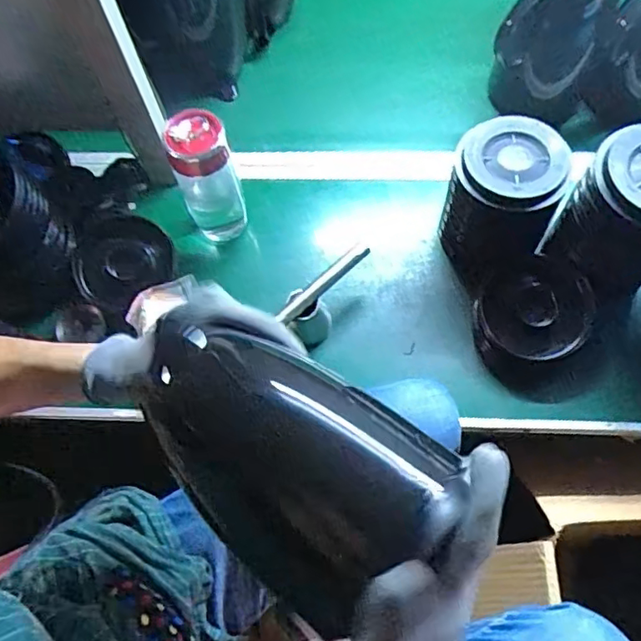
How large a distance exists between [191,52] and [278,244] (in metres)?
0.306

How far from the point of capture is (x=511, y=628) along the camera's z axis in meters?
0.490

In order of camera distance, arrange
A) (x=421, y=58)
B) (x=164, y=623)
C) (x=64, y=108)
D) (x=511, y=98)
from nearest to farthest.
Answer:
1. (x=164, y=623)
2. (x=64, y=108)
3. (x=511, y=98)
4. (x=421, y=58)

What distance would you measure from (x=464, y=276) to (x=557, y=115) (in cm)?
29.6

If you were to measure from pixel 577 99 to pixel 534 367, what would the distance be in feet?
1.308

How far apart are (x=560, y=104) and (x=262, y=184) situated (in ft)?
1.393

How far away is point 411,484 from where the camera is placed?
32.4 centimetres

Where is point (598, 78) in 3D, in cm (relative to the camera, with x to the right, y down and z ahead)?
(36.8, -32.0, 77.1)

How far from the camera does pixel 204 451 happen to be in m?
0.371

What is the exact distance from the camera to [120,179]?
2.610 ft

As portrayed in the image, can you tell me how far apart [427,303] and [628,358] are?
228mm

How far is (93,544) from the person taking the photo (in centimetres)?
52.4

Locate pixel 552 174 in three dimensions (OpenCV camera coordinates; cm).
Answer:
(23.9, -15.0, 59.9)

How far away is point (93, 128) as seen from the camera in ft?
2.355

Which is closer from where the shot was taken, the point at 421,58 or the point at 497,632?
the point at 497,632

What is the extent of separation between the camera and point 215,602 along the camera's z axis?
0.543 metres

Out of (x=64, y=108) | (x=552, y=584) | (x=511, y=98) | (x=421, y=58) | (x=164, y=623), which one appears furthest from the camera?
(x=421, y=58)

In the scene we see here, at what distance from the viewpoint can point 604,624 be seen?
470 mm

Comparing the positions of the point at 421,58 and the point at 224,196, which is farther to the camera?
the point at 421,58

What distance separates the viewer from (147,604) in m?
0.477

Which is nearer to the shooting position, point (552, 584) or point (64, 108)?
point (552, 584)

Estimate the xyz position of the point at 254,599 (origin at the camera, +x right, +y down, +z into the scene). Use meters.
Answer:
(-0.065, 0.276, 0.576)

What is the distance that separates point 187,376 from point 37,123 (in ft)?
1.783
